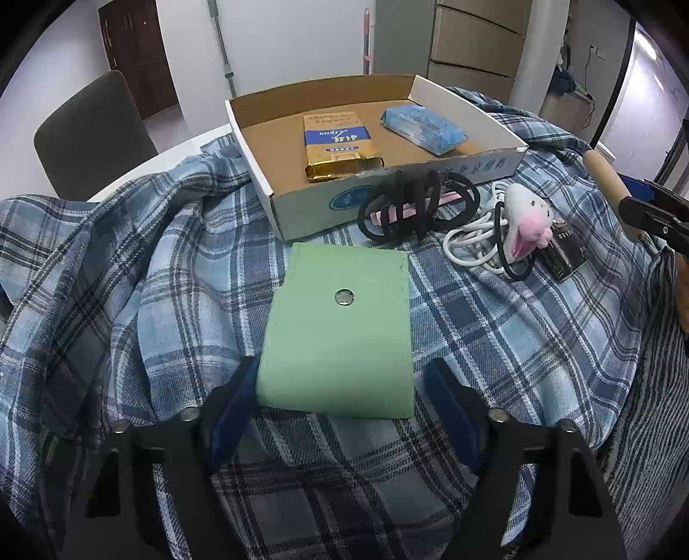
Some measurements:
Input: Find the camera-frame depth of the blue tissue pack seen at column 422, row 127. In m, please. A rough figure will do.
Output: Roughly 0.21 meters from the viewpoint.
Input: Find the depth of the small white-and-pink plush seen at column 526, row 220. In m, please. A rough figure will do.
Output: Roughly 0.12 meters from the viewpoint.
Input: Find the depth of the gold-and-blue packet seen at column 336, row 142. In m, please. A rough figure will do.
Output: Roughly 0.19 meters from the viewpoint.
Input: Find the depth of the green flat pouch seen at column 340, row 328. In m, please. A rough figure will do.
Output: Roughly 0.12 meters from the viewpoint.
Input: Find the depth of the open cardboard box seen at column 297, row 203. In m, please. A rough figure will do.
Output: Roughly 0.13 meters from the viewpoint.
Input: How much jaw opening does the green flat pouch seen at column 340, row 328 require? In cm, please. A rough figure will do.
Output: About 7 centimeters, judging by the image.
